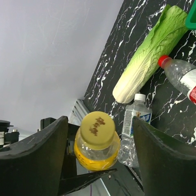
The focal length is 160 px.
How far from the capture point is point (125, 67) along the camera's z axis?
590 millimetres

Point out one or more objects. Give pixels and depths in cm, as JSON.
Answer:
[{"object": "cabbage", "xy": [150, 53], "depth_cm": 41.2}, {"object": "yellow cap", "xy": [97, 129], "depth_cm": 13.5}]

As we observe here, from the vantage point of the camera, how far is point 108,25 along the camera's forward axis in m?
0.740

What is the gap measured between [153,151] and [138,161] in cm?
3.9

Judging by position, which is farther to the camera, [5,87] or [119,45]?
[5,87]

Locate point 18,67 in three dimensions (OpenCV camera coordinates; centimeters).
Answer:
(-33.3, -13.0, 67.9)

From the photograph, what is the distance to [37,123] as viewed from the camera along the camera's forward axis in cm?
83.9

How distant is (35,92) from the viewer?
0.756m

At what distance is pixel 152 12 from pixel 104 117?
0.522m

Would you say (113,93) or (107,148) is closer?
(107,148)

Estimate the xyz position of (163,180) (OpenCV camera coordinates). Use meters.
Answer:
(0.031, 0.040, 0.075)

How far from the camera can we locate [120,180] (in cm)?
49.9

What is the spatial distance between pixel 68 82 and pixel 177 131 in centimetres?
55.8

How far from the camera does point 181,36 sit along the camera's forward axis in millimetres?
394

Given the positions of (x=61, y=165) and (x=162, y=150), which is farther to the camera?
(x=61, y=165)

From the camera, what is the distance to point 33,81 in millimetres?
732

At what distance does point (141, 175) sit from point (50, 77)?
70.1 cm

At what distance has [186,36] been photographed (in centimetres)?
40.8
